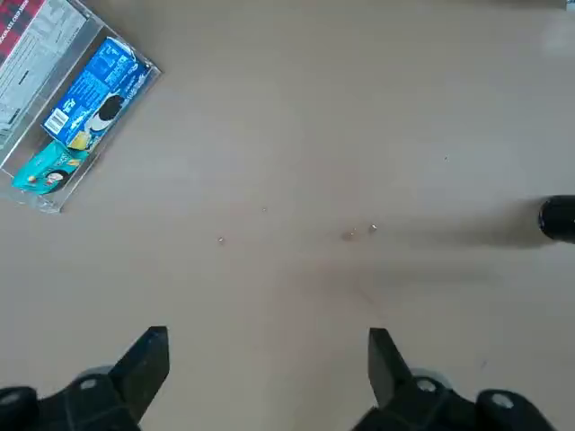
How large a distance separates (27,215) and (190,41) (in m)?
0.424

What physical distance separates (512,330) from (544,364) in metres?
0.092

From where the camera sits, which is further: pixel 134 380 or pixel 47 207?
pixel 47 207

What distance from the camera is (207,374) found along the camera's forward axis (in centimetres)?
64.7

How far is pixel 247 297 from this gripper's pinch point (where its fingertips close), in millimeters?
495

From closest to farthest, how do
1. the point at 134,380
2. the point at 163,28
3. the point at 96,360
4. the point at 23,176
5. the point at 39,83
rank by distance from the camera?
the point at 134,380 → the point at 39,83 → the point at 23,176 → the point at 163,28 → the point at 96,360

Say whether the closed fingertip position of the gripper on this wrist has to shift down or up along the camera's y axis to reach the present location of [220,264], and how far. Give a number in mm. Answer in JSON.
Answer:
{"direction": "down", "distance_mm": 29}

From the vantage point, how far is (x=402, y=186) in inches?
24.80

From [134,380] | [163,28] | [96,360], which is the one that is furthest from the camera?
[96,360]

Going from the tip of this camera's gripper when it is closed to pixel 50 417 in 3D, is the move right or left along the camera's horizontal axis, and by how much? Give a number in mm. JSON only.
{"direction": "left", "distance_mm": 56}

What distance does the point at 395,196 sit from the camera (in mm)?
631

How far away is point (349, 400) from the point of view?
2.159ft

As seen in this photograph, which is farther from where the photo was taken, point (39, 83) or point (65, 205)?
point (65, 205)

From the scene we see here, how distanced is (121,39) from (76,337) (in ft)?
1.712

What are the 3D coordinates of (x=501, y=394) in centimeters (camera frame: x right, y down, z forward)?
(5.5, 4.5, 8.9)

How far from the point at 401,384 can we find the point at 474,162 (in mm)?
628

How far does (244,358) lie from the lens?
0.647 meters

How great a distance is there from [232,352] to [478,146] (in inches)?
23.13

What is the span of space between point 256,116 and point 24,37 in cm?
33.2

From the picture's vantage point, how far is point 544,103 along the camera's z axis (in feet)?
2.049

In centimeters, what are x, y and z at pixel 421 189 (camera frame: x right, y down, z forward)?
(24.1, -5.6, 63.1)

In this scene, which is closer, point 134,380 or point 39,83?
point 134,380

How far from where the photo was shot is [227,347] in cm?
64.4

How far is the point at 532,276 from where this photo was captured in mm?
649

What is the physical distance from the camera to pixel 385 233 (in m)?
0.635

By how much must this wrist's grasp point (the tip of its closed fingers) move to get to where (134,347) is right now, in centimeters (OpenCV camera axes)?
(-4.4, -0.7, -3.8)

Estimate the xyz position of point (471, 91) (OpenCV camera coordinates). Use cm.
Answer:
(32.6, -23.2, 62.0)
